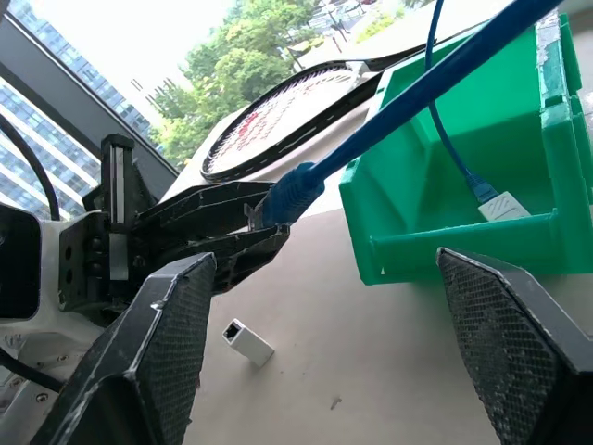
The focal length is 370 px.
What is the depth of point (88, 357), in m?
0.06
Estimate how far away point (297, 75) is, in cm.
69.7
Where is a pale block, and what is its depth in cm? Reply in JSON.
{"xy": [504, 207], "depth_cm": 20.2}
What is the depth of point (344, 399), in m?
0.21
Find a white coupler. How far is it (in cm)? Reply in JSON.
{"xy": [247, 340], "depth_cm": 25.8}
